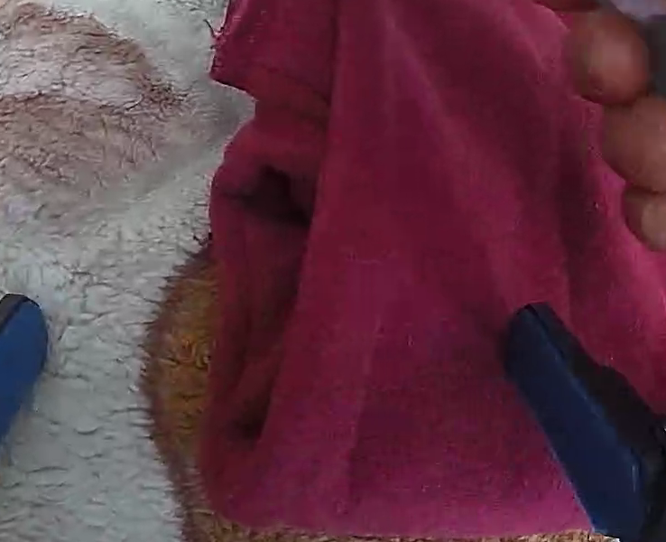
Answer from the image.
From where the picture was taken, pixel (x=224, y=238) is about 11.7 cm away.
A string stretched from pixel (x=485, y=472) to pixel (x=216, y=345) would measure 6.5 cm.
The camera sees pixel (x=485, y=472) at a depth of 11.2 cm.
